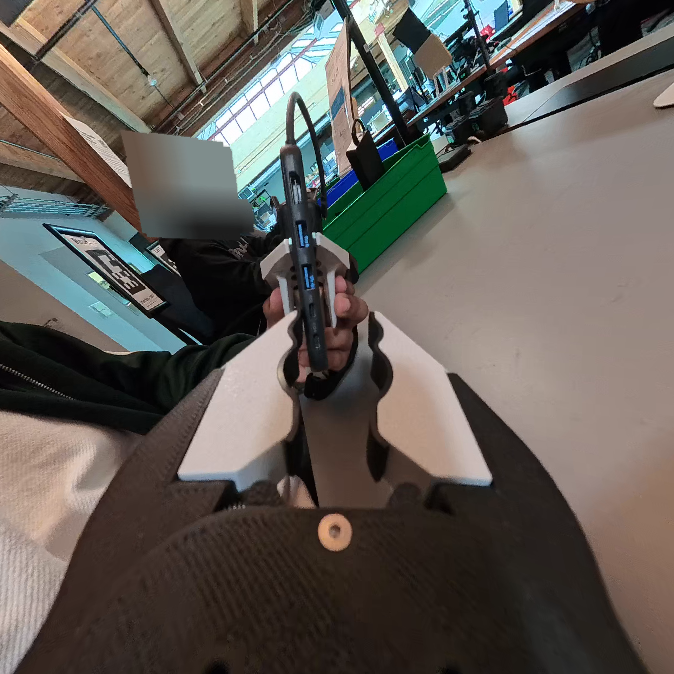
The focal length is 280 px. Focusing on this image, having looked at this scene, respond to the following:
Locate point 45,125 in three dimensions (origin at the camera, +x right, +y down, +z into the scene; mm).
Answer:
(-1472, -1071, 1429)

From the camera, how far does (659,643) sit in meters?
0.088

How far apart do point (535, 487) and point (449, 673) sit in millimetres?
38

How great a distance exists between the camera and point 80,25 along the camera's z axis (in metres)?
2.913

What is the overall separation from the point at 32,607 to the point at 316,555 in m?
0.214

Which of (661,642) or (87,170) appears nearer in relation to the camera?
(661,642)

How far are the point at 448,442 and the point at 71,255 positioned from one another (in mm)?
5623

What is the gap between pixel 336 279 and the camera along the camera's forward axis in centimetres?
20.5

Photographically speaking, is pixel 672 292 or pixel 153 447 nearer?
pixel 153 447

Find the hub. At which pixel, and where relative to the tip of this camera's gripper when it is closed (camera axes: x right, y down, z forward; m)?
(308, 302), offset (-0.016, -0.004, 0.002)

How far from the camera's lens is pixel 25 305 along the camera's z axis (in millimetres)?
3243

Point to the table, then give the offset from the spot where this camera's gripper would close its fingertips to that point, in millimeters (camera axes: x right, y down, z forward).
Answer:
[529, 291], offset (154, -22, 74)

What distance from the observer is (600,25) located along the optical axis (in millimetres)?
1430

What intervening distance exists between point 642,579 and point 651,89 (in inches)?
19.84

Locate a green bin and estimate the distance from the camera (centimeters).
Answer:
(394, 204), 48.7 centimeters

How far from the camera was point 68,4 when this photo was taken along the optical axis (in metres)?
2.671

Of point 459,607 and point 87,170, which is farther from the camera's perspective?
point 87,170

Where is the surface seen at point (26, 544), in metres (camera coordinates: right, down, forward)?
(-0.180, 0.120, 0.164)

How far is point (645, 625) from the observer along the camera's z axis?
92 mm

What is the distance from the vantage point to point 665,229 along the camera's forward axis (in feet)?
0.621
